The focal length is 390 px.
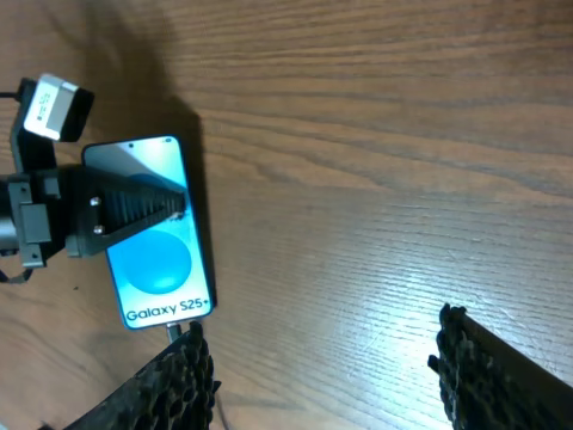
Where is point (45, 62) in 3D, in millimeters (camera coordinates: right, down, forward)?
(-264, -168, 440)

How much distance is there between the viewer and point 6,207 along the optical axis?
0.28m

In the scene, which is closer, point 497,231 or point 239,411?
point 497,231

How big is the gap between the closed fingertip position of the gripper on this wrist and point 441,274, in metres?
0.16

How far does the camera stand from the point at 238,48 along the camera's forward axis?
0.959ft

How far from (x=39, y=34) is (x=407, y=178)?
0.44 metres

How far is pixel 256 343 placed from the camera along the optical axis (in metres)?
0.33

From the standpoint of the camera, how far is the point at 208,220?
1.101 ft

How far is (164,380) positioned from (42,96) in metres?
0.27

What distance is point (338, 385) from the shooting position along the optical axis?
11.24 inches

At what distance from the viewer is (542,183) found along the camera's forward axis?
0.20m

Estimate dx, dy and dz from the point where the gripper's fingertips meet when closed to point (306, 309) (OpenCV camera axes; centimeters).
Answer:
(0.9, 3.7, 19.7)

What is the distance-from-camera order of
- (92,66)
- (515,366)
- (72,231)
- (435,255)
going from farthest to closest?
(92,66), (72,231), (435,255), (515,366)

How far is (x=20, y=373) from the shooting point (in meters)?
0.60

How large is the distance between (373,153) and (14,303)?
580mm

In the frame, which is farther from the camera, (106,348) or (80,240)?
(106,348)

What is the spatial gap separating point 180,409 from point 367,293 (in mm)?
195

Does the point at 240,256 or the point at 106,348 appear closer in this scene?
the point at 240,256

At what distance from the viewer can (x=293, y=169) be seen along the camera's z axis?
280 millimetres

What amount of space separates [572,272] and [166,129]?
317 millimetres

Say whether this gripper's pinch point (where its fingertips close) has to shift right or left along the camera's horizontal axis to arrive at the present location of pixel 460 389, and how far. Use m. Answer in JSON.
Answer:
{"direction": "right", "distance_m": 0.034}

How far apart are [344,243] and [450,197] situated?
0.254ft

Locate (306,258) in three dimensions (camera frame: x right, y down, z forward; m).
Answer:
(0.015, 0.032, 0.285)

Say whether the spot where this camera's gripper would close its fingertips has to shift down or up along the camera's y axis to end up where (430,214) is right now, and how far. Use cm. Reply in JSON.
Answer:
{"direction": "up", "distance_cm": 3.5}

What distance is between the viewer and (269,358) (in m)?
0.32

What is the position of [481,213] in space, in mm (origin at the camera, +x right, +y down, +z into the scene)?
(111, -1, 213)

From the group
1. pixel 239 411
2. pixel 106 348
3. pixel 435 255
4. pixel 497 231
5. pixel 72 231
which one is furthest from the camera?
pixel 106 348
